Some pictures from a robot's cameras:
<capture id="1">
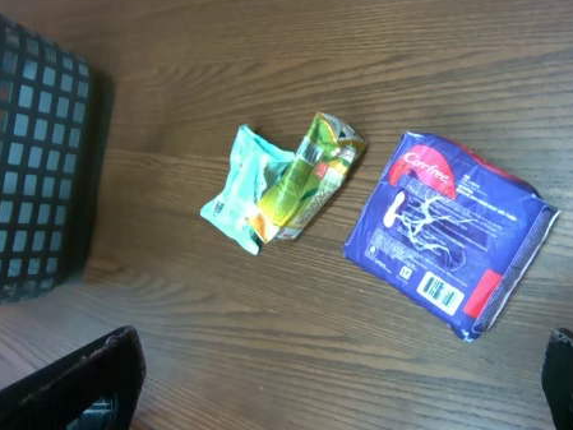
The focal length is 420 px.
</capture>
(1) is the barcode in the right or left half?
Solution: right
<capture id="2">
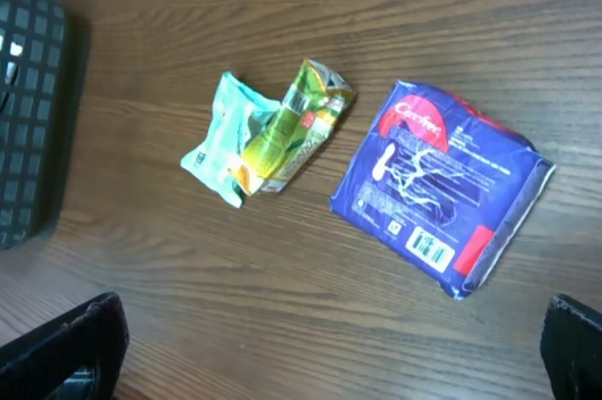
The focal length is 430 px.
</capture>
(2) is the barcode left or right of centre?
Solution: right
